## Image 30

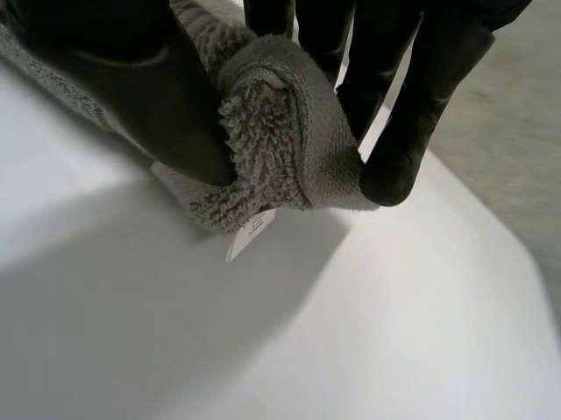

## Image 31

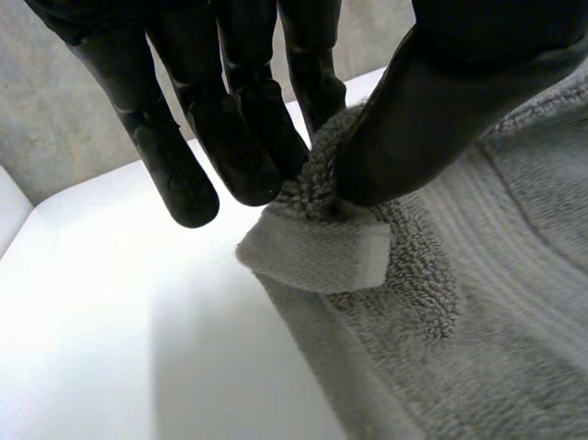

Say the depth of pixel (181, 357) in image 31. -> 19.9 centimeters
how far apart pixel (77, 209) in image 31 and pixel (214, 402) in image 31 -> 38.7 centimeters
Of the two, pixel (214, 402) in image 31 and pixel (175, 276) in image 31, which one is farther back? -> pixel (175, 276) in image 31
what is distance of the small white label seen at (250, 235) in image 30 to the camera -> 16.3 centimeters
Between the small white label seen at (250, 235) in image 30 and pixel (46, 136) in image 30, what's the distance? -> 9.2 centimeters
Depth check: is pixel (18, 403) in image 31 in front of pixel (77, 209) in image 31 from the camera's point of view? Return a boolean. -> true
